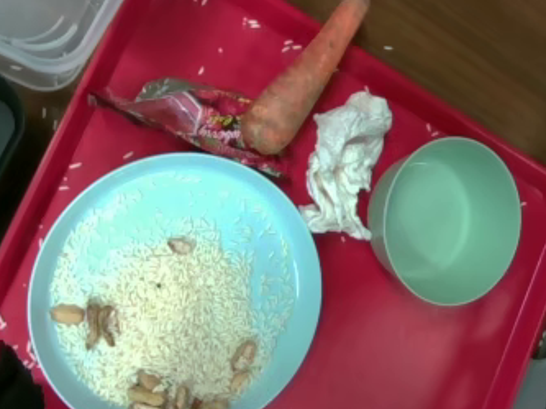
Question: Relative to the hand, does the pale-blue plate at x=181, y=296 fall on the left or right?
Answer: left

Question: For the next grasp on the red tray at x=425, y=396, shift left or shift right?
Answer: right

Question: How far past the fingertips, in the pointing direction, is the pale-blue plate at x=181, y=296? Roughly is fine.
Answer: 21 cm

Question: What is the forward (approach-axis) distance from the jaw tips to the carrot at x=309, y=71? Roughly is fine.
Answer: 27 cm

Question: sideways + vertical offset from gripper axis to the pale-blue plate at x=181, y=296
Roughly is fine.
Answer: 7 cm left, 14 cm down

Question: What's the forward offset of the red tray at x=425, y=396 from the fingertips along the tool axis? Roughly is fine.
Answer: 24 cm

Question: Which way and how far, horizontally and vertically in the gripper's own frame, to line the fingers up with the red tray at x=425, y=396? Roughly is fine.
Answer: 11 cm right, 26 cm down

